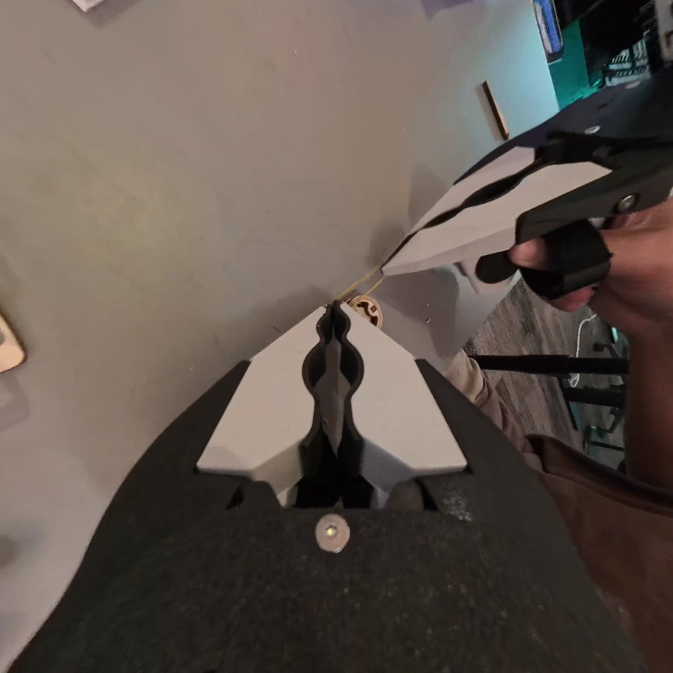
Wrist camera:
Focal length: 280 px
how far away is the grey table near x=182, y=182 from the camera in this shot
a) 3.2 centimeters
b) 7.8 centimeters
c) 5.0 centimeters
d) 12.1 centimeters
d
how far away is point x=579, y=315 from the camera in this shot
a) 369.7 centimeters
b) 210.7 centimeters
b
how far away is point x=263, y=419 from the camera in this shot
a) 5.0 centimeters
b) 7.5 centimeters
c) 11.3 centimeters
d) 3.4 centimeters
b
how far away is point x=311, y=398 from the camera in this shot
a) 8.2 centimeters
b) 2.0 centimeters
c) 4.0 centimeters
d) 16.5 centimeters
a
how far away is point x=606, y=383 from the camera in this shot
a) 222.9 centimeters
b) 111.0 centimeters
a
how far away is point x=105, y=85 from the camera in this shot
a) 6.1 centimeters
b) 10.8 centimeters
b
